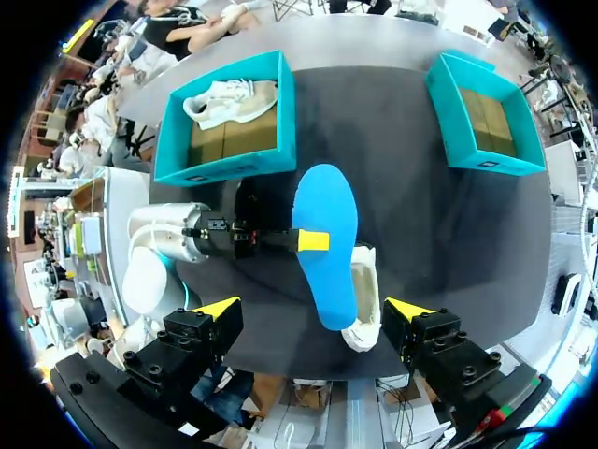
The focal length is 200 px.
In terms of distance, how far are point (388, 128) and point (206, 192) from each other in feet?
1.761

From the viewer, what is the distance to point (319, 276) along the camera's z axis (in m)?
0.257

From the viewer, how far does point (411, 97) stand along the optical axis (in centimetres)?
41.7

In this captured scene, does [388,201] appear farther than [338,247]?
Yes

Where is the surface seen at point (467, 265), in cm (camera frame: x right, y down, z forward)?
(44.3, 10.1, 42.8)

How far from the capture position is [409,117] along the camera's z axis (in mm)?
424

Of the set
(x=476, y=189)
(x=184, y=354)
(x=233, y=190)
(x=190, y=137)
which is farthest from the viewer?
(x=190, y=137)

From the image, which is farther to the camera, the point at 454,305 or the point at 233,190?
the point at 454,305

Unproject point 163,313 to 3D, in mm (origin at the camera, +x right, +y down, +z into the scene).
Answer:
(-241, 135, 227)

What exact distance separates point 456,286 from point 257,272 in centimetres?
56.6

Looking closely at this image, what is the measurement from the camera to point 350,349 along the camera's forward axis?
486 mm

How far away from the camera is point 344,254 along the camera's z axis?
0.251 metres

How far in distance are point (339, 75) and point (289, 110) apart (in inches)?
8.79

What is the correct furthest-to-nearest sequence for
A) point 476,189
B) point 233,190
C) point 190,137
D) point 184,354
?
point 190,137, point 476,189, point 233,190, point 184,354

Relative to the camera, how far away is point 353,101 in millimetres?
443

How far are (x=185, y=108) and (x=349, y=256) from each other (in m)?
0.560

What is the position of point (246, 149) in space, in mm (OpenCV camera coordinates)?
(-181, -220, 485)

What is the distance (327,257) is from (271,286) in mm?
305

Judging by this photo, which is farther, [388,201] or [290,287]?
[290,287]

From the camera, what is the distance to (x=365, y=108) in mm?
441

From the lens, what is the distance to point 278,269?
1.634ft

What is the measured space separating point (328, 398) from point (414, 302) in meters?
0.761

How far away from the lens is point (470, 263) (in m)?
0.426
